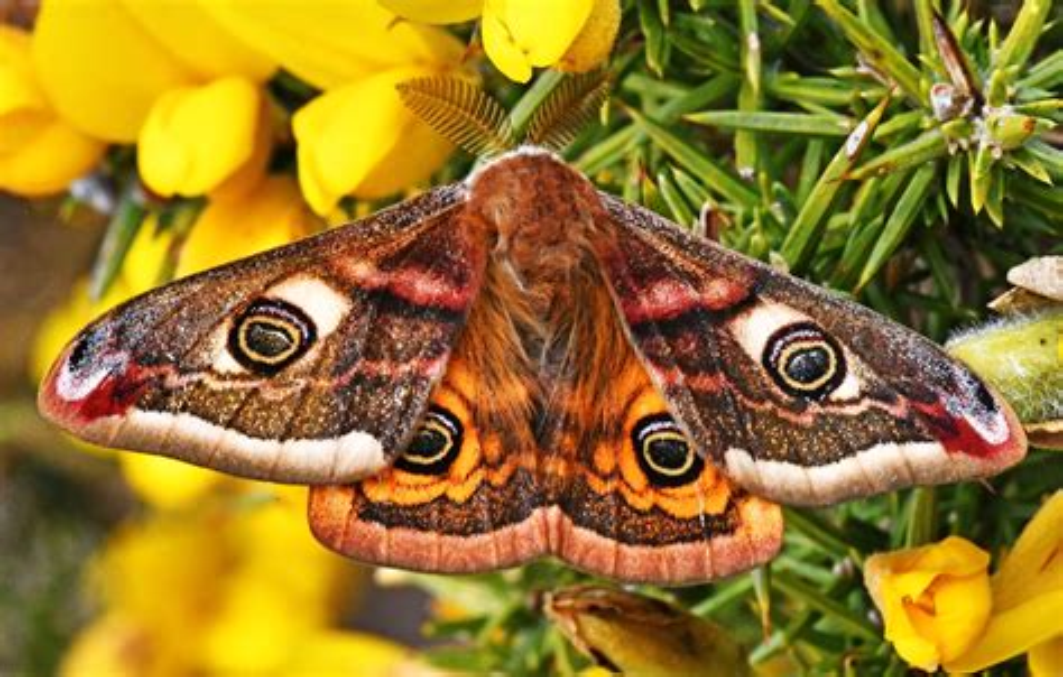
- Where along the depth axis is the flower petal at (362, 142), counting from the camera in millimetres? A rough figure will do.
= 172
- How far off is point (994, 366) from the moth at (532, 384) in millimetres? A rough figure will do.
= 27
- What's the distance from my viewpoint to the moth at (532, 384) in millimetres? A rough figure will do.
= 165
